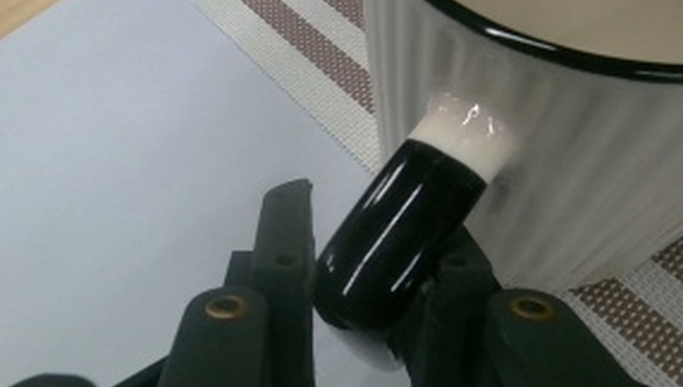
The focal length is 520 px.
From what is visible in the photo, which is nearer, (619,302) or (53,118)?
(619,302)

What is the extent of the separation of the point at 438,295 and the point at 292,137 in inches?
4.41

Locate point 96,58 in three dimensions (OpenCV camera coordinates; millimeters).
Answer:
(-100, -55, 204)

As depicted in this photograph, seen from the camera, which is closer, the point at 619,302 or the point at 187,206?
the point at 619,302

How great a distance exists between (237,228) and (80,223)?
57 mm

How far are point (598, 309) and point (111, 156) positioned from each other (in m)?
0.16

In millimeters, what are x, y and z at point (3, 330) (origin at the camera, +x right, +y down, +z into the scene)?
(-108, 44, 157)

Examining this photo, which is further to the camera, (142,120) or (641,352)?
(142,120)

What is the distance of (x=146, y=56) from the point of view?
20.2cm

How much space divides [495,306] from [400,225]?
17mm

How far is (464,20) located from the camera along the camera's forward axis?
6.4cm

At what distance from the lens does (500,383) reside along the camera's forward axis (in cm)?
7.1

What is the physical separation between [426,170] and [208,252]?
103 millimetres

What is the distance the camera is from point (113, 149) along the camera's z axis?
183 mm

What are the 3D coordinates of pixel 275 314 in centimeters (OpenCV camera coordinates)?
(-1.0, 1.8, 7.6)

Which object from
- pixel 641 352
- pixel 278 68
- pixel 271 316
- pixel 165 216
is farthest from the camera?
pixel 278 68

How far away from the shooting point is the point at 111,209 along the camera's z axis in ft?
0.56

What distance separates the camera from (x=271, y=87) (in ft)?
0.62

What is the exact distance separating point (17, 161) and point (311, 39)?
0.393 ft

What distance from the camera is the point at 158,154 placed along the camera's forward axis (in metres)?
0.18

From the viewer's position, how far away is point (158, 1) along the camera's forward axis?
0.21 meters

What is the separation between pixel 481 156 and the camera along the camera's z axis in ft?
0.25

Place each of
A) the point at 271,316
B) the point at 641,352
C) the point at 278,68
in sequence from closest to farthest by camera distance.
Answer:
the point at 271,316 → the point at 641,352 → the point at 278,68
